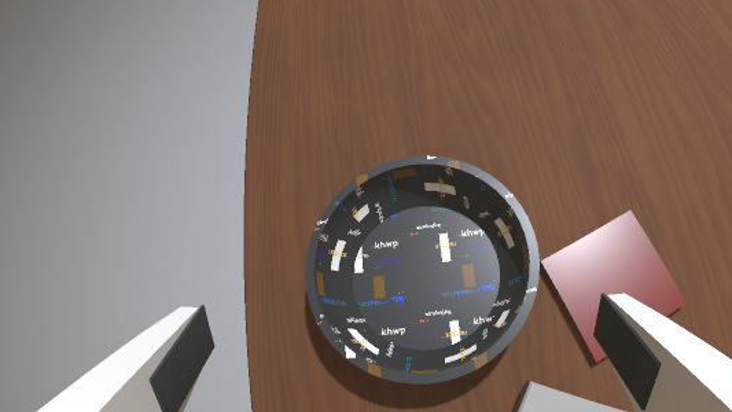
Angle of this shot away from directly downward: 26 deg
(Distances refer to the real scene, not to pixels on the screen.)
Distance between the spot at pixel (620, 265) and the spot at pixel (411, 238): 121 mm
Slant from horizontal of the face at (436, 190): 58 deg
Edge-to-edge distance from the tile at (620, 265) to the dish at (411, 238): 12 mm
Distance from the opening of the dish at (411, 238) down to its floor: 29 mm
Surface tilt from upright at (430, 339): 90 deg
